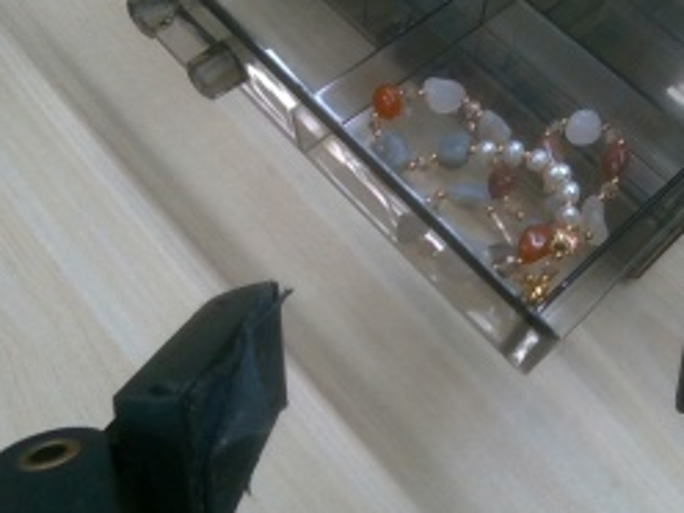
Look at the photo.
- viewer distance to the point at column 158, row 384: 7.1 cm.
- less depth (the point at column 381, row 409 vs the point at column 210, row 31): The point at column 210, row 31.
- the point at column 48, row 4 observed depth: 27.3 cm.
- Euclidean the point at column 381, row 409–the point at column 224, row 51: 11.4 cm.
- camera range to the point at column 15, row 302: 21.3 cm.
